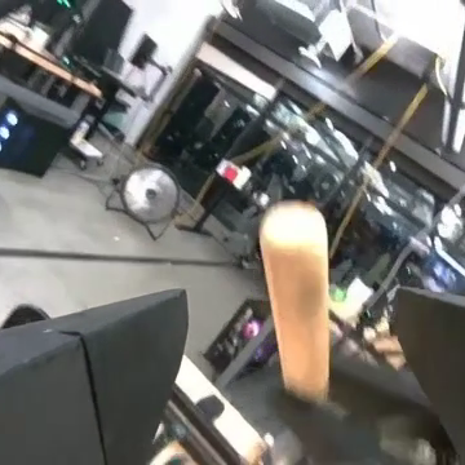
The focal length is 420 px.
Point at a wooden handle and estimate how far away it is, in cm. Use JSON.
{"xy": [297, 304], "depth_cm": 11.8}
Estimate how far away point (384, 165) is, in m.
4.57
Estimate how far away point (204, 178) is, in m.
4.94
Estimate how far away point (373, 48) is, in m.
4.83
